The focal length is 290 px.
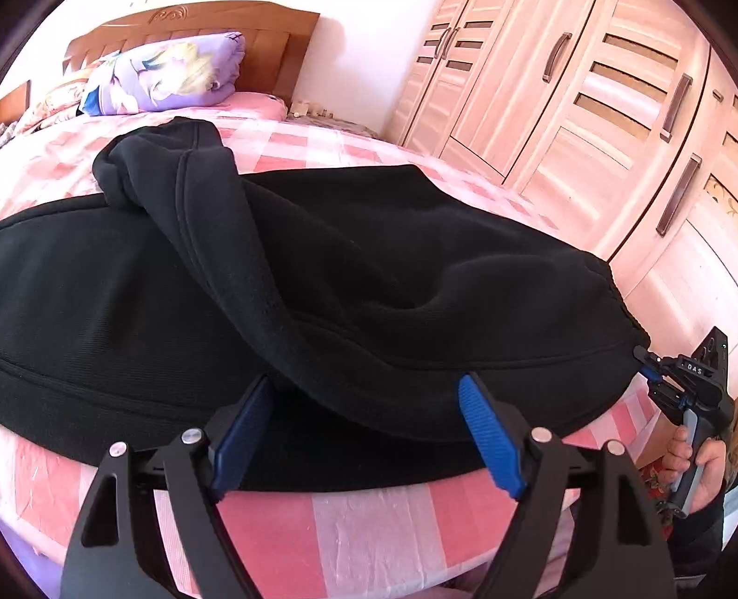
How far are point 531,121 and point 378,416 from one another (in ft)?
2.812

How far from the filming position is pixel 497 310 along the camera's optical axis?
0.654ft

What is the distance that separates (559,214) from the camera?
1.813 ft

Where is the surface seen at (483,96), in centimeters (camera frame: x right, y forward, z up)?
(40.2, 76.6, 71.7)

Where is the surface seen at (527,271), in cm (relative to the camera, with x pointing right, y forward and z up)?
(14.5, 23.5, 2.7)

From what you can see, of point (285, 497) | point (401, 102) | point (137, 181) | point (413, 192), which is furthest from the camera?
point (401, 102)

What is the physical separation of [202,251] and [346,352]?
84mm

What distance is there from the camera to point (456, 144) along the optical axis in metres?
0.925

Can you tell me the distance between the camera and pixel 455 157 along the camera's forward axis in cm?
93.5

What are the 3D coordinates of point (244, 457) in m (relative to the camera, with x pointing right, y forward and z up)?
(-0.040, 0.076, -0.051)

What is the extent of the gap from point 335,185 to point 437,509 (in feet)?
0.845

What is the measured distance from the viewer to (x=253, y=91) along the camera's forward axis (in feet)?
3.689

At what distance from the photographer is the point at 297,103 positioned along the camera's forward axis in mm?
1345

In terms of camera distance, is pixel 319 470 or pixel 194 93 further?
pixel 194 93

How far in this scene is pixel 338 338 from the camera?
142 millimetres

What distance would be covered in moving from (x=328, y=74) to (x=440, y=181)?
145.0 cm

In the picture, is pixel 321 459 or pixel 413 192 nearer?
pixel 321 459

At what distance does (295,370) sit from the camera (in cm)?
10.7

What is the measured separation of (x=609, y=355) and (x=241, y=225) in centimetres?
34.5

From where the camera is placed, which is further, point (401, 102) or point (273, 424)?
point (401, 102)

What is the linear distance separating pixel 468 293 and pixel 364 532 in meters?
0.164

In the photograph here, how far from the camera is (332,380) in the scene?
112mm

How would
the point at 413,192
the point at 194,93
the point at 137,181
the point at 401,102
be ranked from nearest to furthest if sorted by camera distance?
the point at 137,181
the point at 413,192
the point at 194,93
the point at 401,102
